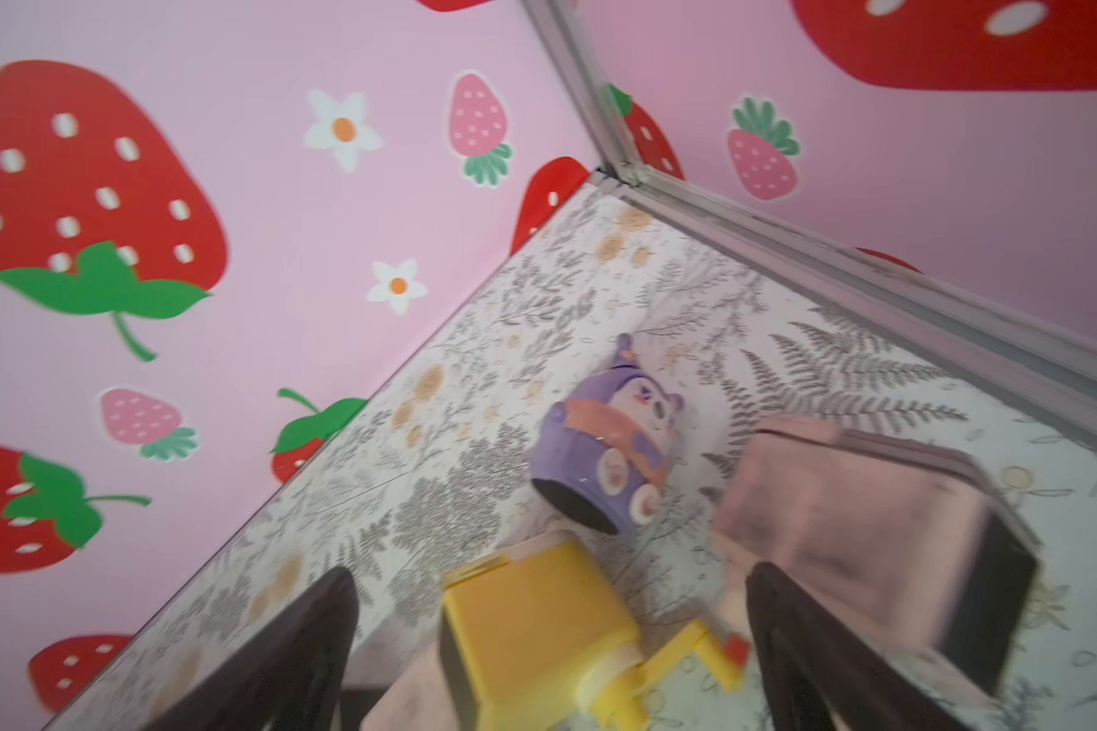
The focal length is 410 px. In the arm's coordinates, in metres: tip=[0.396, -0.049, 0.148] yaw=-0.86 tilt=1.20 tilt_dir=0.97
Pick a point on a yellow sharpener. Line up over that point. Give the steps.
Yellow sharpener: pixel (538, 638)
Spot straight below the gripper: (715, 648)
Gap right in the image ~ -0.060 m
Gap up in the image ~ 0.002 m
Image right, in the arm's axes = (cos(yaw), sin(yaw)) = (cos(-0.86), sin(-0.86)) = (0.652, -0.758)
Image up, in the arm's axes = (-sin(yaw), cos(yaw)) = (0.758, 0.652)
Move = gap right * image right + gap up * image up = -0.060 * (0.652, -0.758) + 0.002 * (0.758, 0.652) = (-0.038, 0.047) m
Goal = tip + move = (0.396, -0.049) + (-0.038, 0.047) = (0.358, -0.002) m
Length of the move = sqrt((-0.038)**2 + 0.047**2) = 0.060 m
Already lined up (within 0.02 m)? 0.060 >= 0.02, so no
